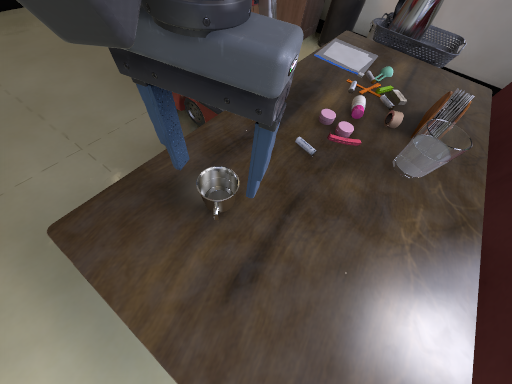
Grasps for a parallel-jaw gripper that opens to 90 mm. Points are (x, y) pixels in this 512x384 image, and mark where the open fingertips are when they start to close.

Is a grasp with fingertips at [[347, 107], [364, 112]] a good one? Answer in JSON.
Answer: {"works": true}

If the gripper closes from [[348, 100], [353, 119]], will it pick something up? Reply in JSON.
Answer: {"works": true}

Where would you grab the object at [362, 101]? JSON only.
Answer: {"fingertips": [[346, 107], [365, 112]]}

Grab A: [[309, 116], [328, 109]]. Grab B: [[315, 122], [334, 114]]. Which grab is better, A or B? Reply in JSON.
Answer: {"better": "B", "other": "slips"}

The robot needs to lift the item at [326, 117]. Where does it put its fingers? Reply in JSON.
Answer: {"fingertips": [[315, 114], [337, 124]]}

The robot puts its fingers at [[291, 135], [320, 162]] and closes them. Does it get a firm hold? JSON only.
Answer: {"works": true}

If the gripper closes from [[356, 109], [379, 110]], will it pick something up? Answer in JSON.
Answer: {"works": false, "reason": "misses"}

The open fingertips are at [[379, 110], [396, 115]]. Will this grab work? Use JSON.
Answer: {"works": false, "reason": "misses"}

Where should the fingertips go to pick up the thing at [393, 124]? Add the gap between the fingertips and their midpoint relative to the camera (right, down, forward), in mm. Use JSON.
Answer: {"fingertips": [[379, 116], [401, 130]], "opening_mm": 61, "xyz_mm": [333, -171, 485]}

